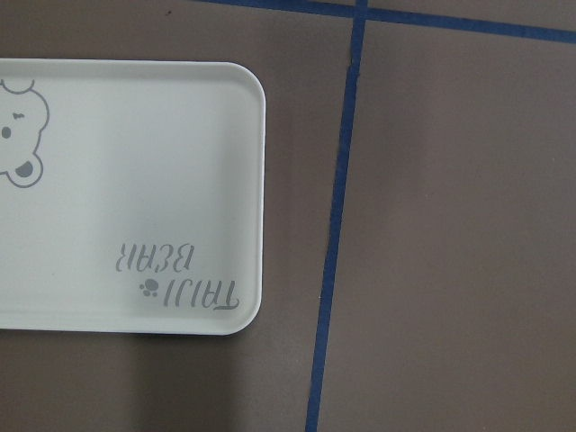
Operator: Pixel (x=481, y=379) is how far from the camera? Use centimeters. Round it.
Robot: 36cm
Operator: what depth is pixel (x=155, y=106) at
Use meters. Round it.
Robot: 0.35m
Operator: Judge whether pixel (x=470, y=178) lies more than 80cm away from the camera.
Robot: No
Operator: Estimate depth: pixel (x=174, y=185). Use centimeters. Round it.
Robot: 35cm
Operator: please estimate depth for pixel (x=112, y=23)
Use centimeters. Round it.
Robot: 35cm
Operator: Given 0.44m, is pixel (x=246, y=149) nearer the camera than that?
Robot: Yes
